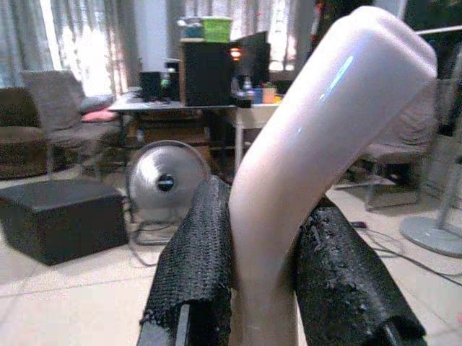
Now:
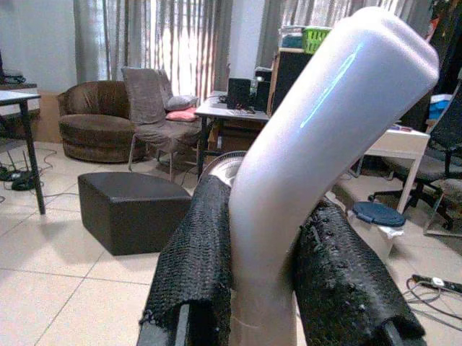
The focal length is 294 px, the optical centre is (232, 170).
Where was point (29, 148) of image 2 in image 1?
out of view
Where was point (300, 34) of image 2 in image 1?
[198, 24]
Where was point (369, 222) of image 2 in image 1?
hidden
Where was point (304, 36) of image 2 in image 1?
[202, 26]
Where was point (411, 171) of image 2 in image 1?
hidden
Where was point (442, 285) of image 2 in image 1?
hidden
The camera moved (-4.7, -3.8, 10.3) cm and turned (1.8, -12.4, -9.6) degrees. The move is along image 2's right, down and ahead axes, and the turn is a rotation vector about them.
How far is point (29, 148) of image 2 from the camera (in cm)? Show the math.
Match in image 1: out of view, so can't triangulate
Depth by eye ≈ 140.3 cm
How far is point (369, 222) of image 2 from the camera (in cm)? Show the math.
Match in image 1: hidden, so can't triangulate
Depth by eye ≈ 130.3 cm
